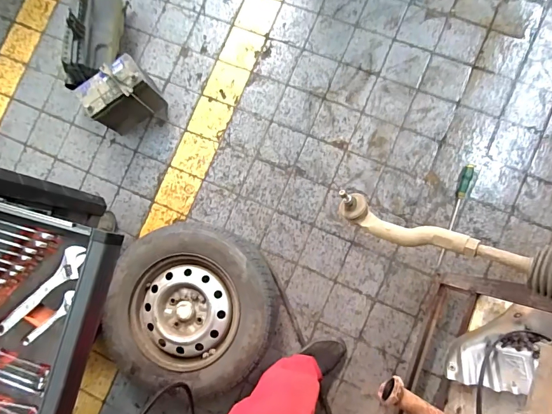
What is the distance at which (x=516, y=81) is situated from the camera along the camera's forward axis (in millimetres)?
1345

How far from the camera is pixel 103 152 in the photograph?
5.169 feet

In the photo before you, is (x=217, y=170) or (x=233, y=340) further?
(x=217, y=170)

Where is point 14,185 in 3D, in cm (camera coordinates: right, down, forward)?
(-66.7, -5.3, 99.8)

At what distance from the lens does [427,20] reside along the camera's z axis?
1420mm

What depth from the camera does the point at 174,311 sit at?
1280 mm

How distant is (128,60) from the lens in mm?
1405

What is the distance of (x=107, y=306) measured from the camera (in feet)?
4.211

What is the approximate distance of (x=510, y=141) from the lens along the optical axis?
1311 mm

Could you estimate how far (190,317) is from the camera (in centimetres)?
126.8

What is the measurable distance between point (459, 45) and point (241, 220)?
1.037 metres

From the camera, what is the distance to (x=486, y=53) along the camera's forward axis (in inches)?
54.17

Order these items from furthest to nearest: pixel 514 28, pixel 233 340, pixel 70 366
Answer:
pixel 514 28 > pixel 233 340 > pixel 70 366

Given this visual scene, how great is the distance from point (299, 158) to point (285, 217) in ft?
0.764

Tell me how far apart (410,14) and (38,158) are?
1603 mm

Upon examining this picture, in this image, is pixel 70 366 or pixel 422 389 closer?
pixel 70 366

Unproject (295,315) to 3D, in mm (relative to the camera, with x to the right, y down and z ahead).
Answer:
(73, 399, 1346)

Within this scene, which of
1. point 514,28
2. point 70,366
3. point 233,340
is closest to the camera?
point 70,366

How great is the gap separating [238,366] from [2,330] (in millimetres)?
662

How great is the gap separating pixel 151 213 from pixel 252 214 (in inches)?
15.79

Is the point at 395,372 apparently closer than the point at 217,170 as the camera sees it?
Yes

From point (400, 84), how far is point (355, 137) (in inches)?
10.19

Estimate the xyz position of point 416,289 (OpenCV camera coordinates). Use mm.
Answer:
(497, 291, 1288)
